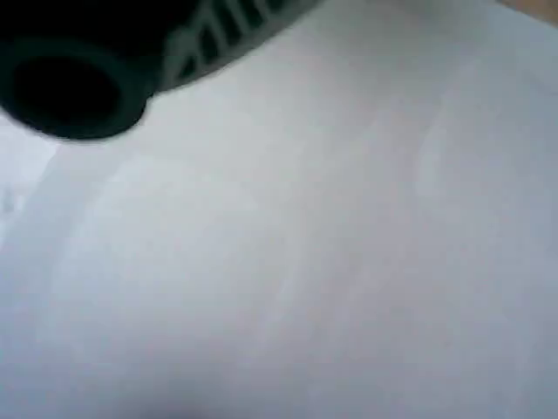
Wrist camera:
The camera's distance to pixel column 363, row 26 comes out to 0.23 m.
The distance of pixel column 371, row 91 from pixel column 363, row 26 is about 0.04 m.
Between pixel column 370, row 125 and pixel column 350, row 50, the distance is 0.04 m.
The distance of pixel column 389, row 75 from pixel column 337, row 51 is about 0.03 m.
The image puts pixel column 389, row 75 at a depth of 0.23 m.
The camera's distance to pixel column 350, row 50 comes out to 0.23 m.
